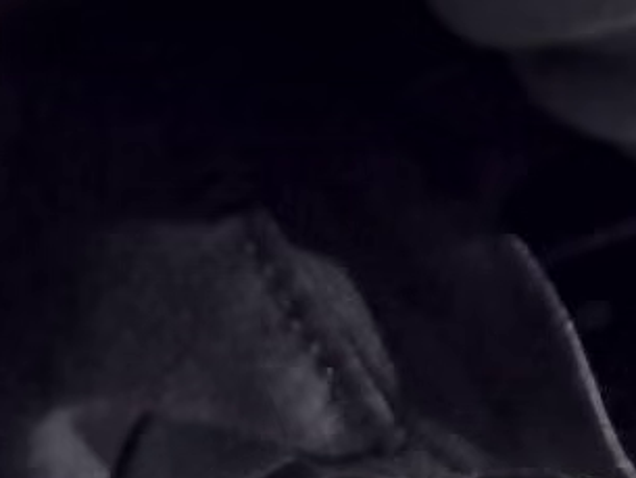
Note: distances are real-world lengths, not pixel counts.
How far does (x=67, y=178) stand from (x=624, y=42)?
63 millimetres

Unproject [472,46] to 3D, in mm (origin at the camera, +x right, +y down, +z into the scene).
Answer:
(18, -22, 73)

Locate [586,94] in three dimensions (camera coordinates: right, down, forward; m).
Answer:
(0.029, -0.015, 0.065)

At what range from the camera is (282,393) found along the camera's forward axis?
0.07 m

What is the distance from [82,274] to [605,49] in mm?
62

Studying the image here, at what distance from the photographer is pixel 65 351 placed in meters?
0.08

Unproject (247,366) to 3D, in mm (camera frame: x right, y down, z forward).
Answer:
(-8, 15, 73)

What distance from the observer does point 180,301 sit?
7.4 centimetres

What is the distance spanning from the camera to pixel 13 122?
0.08 meters

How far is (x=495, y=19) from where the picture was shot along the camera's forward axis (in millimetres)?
61

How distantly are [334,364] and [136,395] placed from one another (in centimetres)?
2.3

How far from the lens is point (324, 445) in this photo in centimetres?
7.5

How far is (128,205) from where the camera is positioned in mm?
78

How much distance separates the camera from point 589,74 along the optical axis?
0.210 ft

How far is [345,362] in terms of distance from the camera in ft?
0.24
